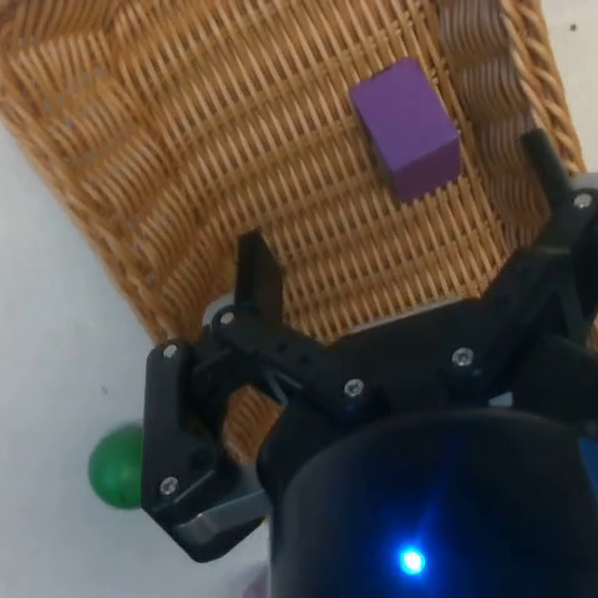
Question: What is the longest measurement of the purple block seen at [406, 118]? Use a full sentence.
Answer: The longest measurement of the purple block seen at [406, 118] is around 2.2 in.

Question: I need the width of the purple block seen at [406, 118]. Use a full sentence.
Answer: To fit around the purple block seen at [406, 118], the fingers should spread 1.2 in.

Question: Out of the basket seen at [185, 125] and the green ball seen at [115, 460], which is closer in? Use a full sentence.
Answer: Of the basket seen at [185, 125] and the green ball seen at [115, 460], the one in front from the camera's view is the basket.

